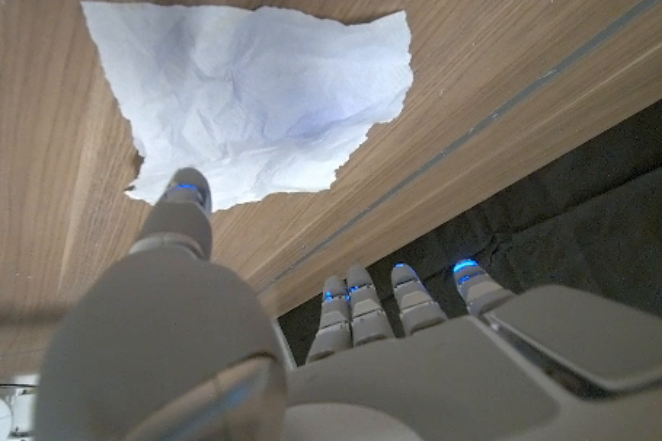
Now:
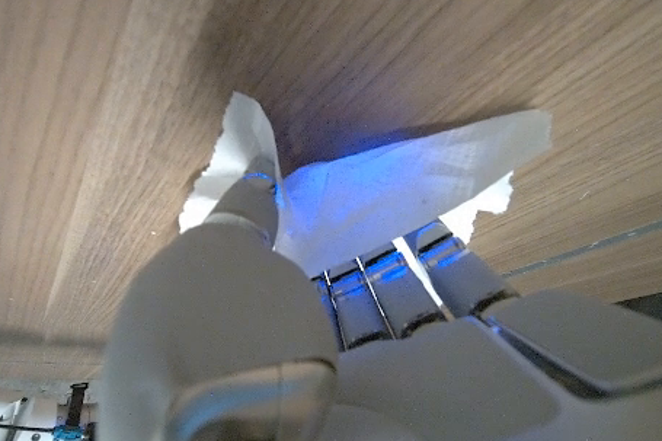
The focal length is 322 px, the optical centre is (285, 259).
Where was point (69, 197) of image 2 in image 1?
[72, 169]
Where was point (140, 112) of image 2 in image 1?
[116, 95]
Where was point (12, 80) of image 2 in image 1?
[32, 90]
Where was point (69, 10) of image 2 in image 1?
[66, 39]
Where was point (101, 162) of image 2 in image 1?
[93, 136]
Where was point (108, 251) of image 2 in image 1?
[105, 211]
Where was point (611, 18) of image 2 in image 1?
out of view
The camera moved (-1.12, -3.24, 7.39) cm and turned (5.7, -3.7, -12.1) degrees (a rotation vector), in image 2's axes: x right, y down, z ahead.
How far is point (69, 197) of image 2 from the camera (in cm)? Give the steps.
In image 1: (72, 169)
Lens distortion: small, but non-square pixels can throw off triangulation
Depth by eye ≈ 15.3 cm
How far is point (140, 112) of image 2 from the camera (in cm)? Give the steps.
In image 1: (116, 95)
Lens distortion: small, but non-square pixels can throw off triangulation
Depth by eye ≈ 11.5 cm
